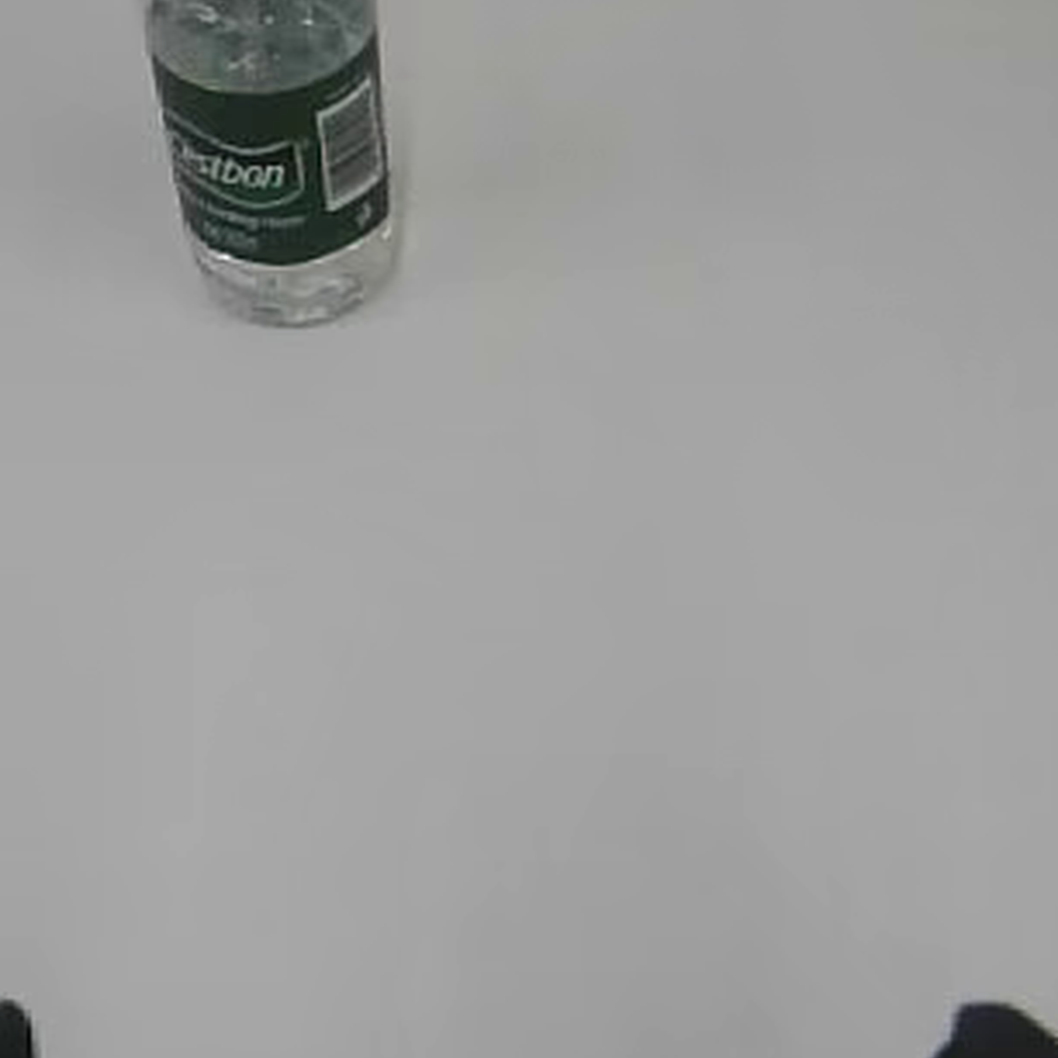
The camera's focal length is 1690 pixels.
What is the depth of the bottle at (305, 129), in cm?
42.6
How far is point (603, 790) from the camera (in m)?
0.385
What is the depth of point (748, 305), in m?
0.471
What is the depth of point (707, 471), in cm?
43.7
